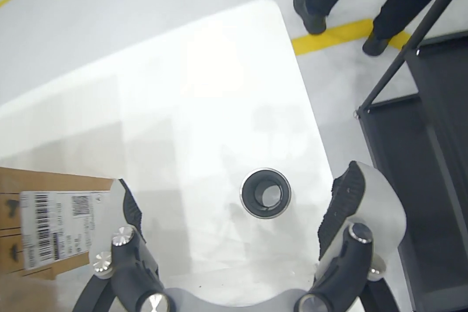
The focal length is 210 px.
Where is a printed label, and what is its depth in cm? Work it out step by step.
Pixel: (58, 224)
Opposite edges: (63, 191), (63, 258)
Size in pixels = 258 − 191 = 67 px
Physical size ≈ 7.7 cm
Distance = focal length × physical size / size in pixels = 210 × 7.7 / 67 = 24.1 cm
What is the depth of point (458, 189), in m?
0.41
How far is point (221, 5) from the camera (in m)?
1.06
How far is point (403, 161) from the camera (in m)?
0.77
